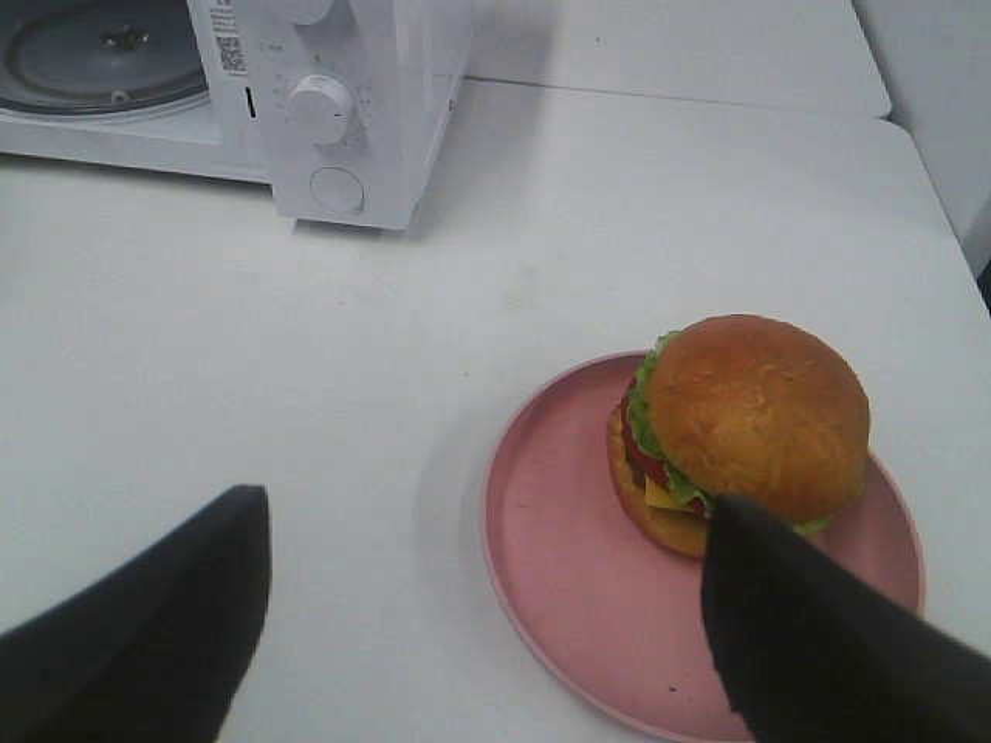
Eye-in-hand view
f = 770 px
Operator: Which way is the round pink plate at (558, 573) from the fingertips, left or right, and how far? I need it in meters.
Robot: 0.034 meters right, approximately.
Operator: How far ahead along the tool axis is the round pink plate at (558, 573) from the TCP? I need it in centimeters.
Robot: Around 20.4 centimeters forward.
